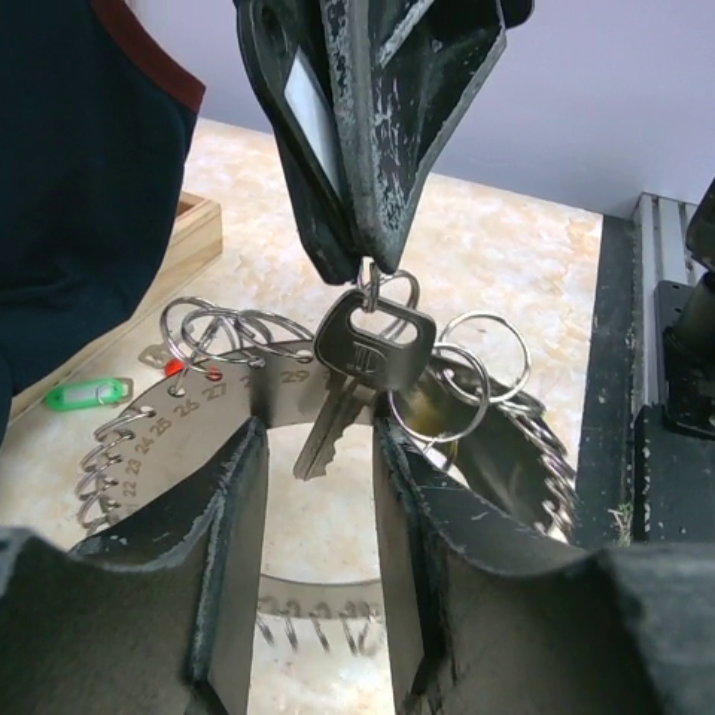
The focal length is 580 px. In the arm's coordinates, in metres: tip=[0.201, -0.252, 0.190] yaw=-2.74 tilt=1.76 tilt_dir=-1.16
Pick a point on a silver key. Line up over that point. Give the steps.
Silver key: pixel (358, 359)
Where the gripper would land: (321, 433)
Error right in the picture ≈ 0.007 m
Error up in the picture ≈ -0.006 m, after correcting for the viewing angle (in raw pixels, the point is above the landing spot)
Picture right, in the arm's axes = (cos(yaw), sin(yaw)) = (cos(-2.74), sin(-2.74)) = (-0.920, -0.391)
Picture up, in the arm's axes = (-sin(yaw), cos(yaw)) = (0.391, -0.920)
Move = error right × picture right + error up × picture up = 0.007 × (-0.920, -0.391) + (-0.006) × (0.391, -0.920) = (-0.009, 0.003) m
Target = tip + move = (0.201, -0.252) + (-0.009, 0.003) = (0.192, -0.249) m
Distance to move = √((-0.009)² + 0.003²) = 0.009 m
Lined up before the move (within 0.02 m)? 0.009 < 0.02, so yes
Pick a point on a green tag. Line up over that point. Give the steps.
Green tag: pixel (88, 393)
Where the gripper would land: (321, 433)
Error right in the picture ≈ -0.154 m
Error up in the picture ≈ 0.179 m
Picture right, in the arm's axes = (cos(yaw), sin(yaw)) = (cos(-2.74), sin(-2.74)) = (-0.920, -0.391)
Picture up, in the arm's axes = (-sin(yaw), cos(yaw)) = (0.391, -0.920)
Move = error right × picture right + error up × picture up = -0.154 × (-0.920, -0.391) + 0.179 × (0.391, -0.920) = (0.212, -0.104) m
Target = tip + move = (0.201, -0.252) + (0.212, -0.104) = (0.413, -0.356) m
Distance to move = √(0.212² + (-0.104)²) = 0.236 m
Lined up before the move (within 0.02 m)? 0.236 ≥ 0.02, so no
